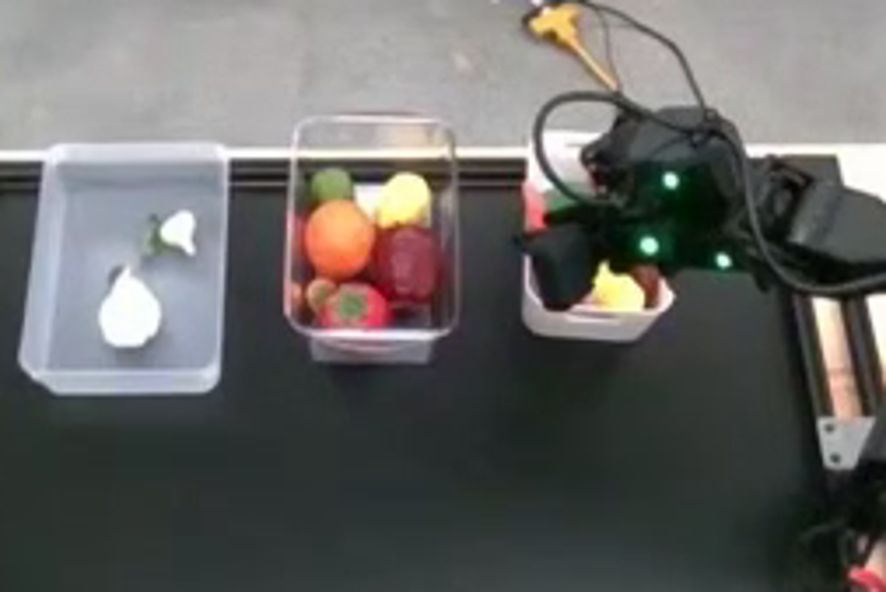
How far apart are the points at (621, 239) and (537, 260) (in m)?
0.07
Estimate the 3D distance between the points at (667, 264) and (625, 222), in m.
0.04
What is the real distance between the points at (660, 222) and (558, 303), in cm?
9.7
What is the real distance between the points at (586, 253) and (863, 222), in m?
0.20
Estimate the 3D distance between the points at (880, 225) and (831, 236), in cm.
3.3
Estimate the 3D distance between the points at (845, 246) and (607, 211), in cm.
18.2
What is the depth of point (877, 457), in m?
0.90
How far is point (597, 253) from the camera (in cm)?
89.1
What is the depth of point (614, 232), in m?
0.87
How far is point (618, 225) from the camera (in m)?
0.87
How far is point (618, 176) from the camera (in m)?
0.83
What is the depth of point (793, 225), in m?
0.76
